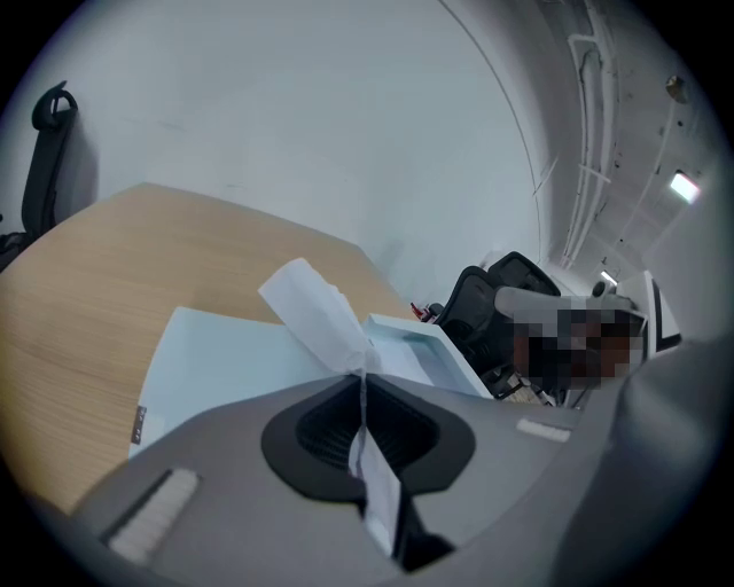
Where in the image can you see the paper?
(312, 308)

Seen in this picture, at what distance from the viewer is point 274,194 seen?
0.585 meters

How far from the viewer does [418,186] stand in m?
0.808

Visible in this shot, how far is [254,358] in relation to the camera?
19.7 cm

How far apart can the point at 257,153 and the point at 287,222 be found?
29.0 centimetres

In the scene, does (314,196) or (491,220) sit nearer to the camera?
(314,196)

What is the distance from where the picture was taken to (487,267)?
151.5cm

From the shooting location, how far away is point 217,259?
28.8 centimetres

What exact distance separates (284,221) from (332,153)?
33.4 centimetres

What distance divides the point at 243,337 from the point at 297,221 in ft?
2.032

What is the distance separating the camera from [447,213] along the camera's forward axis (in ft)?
3.298

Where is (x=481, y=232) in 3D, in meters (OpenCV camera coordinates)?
(0.986, -0.499, 1.267)

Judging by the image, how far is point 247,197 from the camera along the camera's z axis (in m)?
0.544

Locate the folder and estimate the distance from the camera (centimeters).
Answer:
[219, 373], 15.6 centimeters

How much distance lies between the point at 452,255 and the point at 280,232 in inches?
49.11

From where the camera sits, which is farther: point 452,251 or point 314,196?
point 452,251

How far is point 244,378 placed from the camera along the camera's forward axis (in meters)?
0.170

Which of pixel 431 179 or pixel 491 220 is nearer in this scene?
pixel 431 179

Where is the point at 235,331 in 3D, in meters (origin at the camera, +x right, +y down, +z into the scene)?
(-0.182, 0.058, 0.209)
